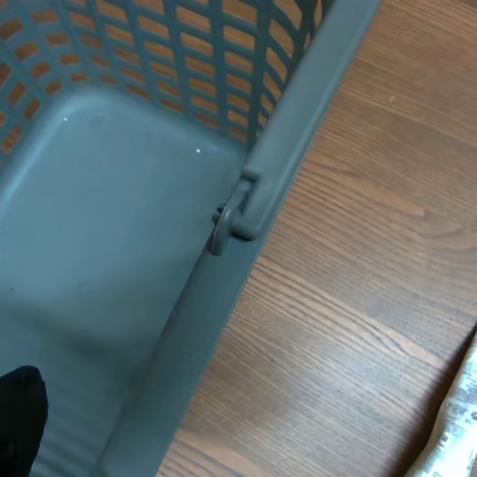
Does the basket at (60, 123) sit on the left-hand side of the gripper in this picture? (yes/no)

yes

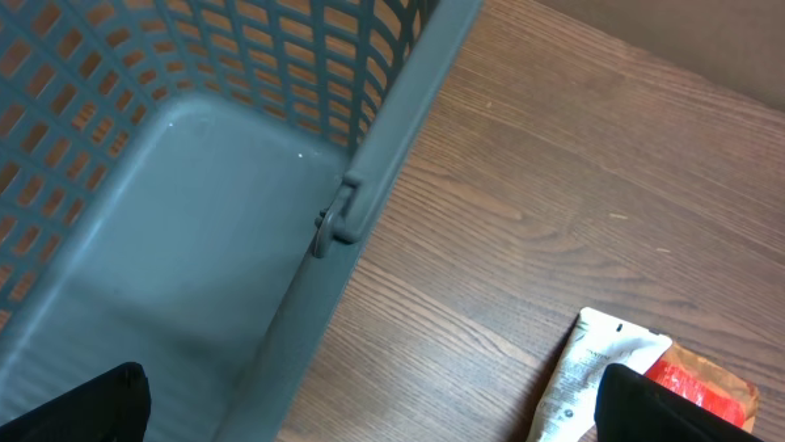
Does the basket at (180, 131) sit on the left-hand side of the gripper in this picture? (yes/no)

yes

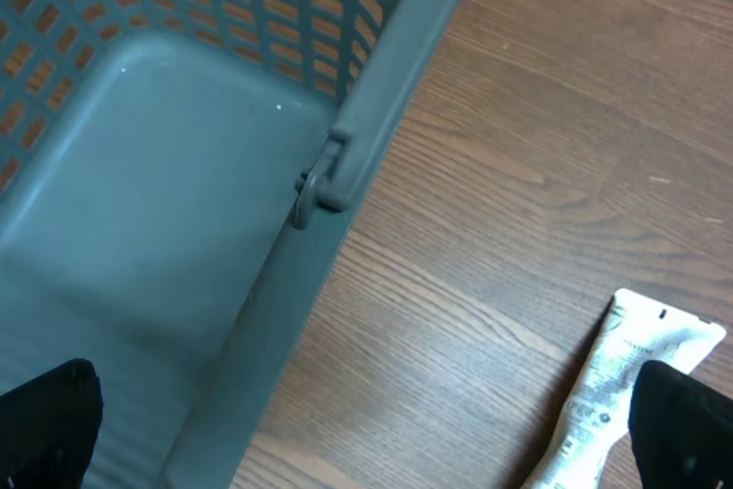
Does the basket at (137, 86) sit on the left-hand side of the gripper in this picture? (yes/no)

yes

